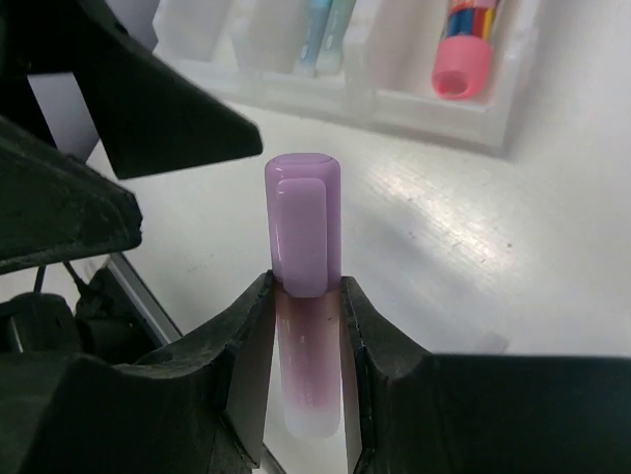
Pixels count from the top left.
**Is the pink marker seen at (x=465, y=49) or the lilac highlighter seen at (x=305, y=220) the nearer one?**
lilac highlighter

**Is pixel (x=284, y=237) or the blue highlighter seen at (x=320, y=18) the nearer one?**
pixel (x=284, y=237)

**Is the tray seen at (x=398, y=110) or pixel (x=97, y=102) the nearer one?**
pixel (x=97, y=102)

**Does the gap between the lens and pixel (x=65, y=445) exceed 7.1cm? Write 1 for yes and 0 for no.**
0

